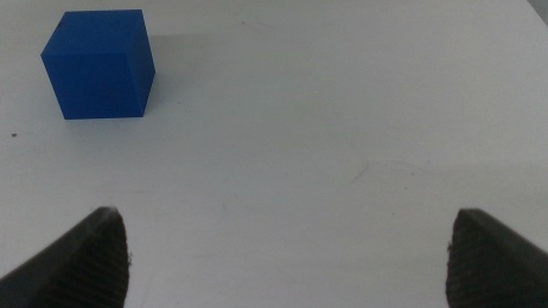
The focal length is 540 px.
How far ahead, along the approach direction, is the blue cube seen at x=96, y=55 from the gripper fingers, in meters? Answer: 0.205 m
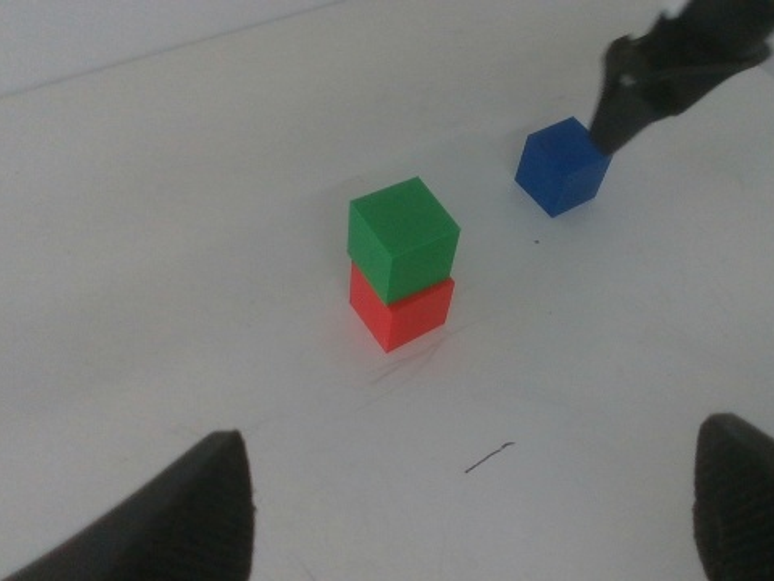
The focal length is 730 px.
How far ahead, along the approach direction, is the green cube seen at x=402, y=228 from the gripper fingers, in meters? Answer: 0.327 m
